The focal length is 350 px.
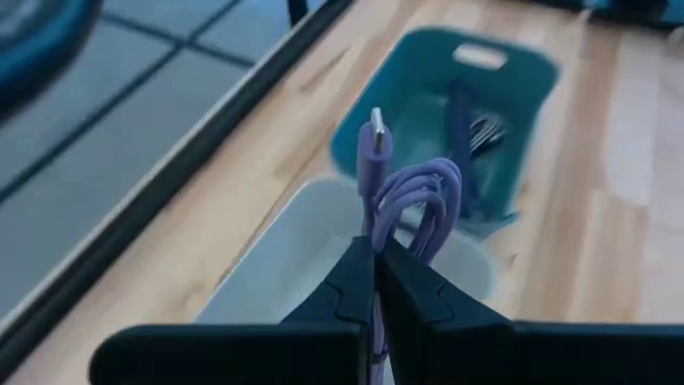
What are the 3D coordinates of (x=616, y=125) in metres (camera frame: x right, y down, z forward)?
(0.290, -0.075, 0.365)

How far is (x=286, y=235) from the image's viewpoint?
0.253m

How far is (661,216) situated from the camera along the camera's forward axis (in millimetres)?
305

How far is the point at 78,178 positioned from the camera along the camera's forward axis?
1.400 m

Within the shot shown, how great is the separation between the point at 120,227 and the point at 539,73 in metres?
0.414

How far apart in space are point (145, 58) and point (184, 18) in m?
0.406

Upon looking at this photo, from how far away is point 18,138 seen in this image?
5.120 ft

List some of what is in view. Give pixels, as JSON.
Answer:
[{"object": "purple USB cable", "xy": [410, 200]}]

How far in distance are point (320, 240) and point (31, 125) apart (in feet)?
6.494

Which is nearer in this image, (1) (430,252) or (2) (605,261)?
(1) (430,252)

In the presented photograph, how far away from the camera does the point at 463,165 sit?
0.326m

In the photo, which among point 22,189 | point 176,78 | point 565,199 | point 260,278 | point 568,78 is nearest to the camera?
point 260,278

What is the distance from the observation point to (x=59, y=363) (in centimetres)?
26.9

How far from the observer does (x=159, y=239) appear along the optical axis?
1.067 feet

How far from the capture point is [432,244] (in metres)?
0.121

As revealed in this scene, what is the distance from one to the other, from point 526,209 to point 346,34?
33.1 centimetres

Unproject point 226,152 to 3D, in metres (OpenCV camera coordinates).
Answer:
(-0.129, -0.047, 0.378)

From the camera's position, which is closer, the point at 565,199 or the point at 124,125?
the point at 565,199
